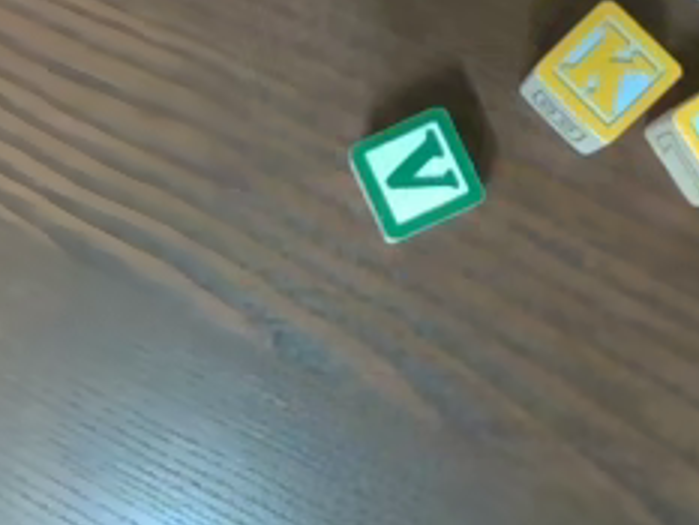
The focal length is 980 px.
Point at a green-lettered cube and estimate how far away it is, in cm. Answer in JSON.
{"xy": [415, 172], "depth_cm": 28.0}
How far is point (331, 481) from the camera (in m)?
0.31
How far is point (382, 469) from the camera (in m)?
0.31
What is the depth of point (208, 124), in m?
0.32
